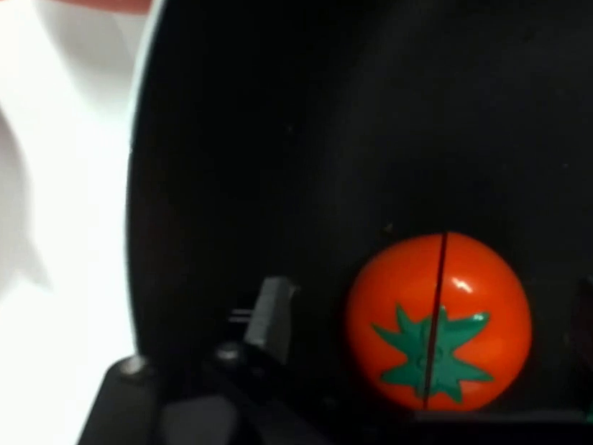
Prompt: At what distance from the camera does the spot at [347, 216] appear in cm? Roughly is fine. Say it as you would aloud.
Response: Twenty centimetres.

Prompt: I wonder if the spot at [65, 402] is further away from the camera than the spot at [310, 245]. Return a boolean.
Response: True

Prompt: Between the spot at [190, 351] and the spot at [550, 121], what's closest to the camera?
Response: The spot at [190, 351].

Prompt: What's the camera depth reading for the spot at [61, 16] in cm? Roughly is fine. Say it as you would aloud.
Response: Twenty-two centimetres.

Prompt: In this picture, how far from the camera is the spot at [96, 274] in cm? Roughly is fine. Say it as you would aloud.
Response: Twenty-four centimetres.

